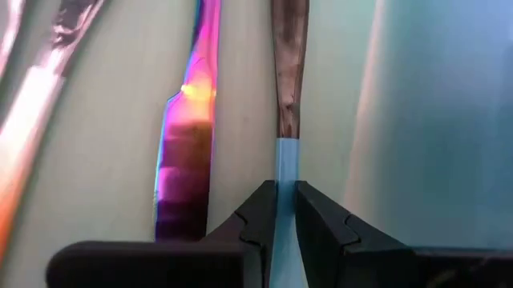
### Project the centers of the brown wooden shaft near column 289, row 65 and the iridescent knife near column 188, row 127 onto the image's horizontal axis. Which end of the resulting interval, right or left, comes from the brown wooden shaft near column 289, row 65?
right

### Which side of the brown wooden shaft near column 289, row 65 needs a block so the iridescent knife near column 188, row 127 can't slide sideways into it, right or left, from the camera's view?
left

